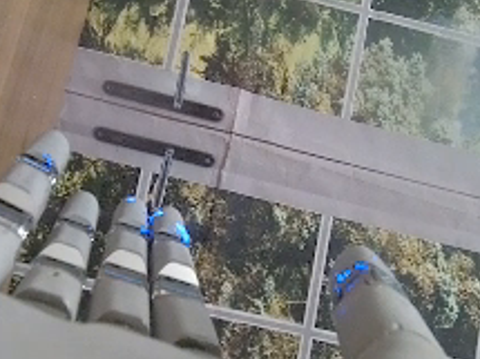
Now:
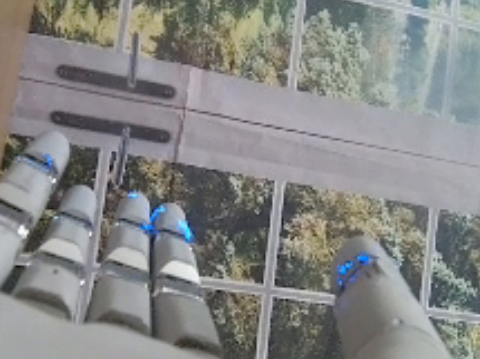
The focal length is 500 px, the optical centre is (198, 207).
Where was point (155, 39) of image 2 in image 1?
[205, 59]
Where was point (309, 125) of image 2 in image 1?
[362, 159]
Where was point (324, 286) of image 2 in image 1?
hidden
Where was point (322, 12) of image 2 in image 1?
[384, 40]
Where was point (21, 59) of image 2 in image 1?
[68, 72]
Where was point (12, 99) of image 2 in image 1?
[56, 112]
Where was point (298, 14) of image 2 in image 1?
[357, 41]
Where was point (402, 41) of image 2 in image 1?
[470, 75]
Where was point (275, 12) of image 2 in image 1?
[333, 37]
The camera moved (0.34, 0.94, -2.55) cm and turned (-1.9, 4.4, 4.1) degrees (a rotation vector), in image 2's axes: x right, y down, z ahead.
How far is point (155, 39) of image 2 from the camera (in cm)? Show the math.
Match in image 1: (205, 59)
Lens distortion: small, but non-square pixels can throw off triangulation
Depth ≈ 54.0 cm
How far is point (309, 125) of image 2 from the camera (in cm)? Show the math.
Match in image 1: (362, 159)
Lens distortion: small, but non-square pixels can throw off triangulation
Depth ≈ 56.8 cm
